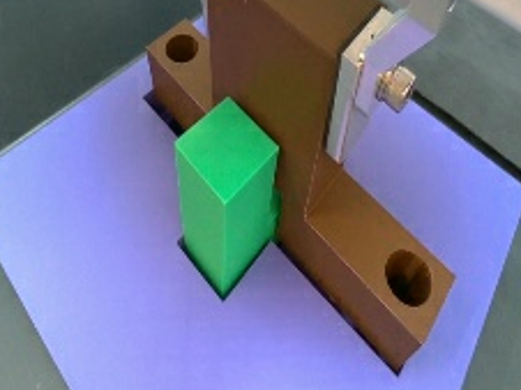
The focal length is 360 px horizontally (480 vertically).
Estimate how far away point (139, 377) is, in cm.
15.0
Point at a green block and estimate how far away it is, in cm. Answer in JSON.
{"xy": [229, 204], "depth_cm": 13.2}
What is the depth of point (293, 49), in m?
0.116
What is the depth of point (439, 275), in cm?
15.0
